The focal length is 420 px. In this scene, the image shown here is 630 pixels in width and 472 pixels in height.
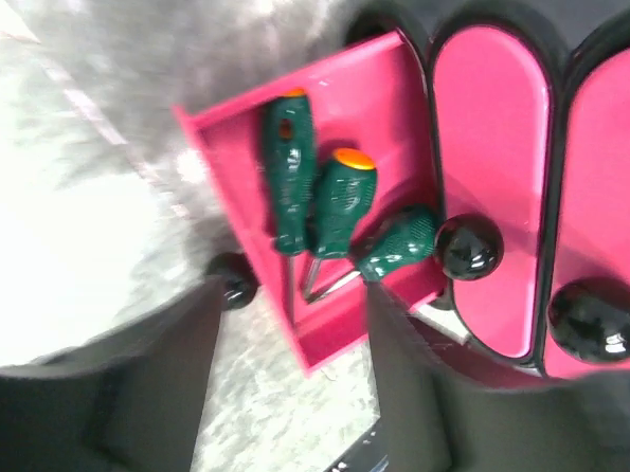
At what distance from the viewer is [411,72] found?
0.223 meters

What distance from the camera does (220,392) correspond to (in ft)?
0.913

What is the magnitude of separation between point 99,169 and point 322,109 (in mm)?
109

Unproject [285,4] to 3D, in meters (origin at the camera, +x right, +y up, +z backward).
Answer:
(-0.014, 0.108, -0.193)

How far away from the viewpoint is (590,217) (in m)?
0.138

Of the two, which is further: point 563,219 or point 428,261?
point 428,261

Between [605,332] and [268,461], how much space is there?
294mm

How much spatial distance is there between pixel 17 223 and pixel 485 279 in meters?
0.218

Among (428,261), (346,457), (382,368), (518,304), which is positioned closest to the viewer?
(382,368)

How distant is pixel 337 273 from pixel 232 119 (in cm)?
12.2

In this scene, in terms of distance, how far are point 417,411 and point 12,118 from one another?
0.577 ft

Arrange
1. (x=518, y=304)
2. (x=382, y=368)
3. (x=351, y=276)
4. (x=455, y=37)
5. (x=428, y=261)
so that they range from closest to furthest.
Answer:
(x=382, y=368), (x=455, y=37), (x=518, y=304), (x=351, y=276), (x=428, y=261)

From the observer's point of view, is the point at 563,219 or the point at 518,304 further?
the point at 518,304

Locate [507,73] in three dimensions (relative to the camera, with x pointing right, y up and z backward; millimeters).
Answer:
(63, 53, -135)

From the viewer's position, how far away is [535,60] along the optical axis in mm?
126

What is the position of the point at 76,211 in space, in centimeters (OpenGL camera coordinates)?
(-10.7, 1.1, -18.3)

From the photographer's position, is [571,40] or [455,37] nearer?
[571,40]

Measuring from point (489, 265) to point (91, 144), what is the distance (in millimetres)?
179

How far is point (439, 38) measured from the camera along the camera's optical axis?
154 millimetres

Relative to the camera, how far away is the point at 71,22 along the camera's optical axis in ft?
0.506

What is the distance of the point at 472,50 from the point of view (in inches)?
5.61

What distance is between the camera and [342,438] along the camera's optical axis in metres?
0.388

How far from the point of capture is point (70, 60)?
0.159 metres
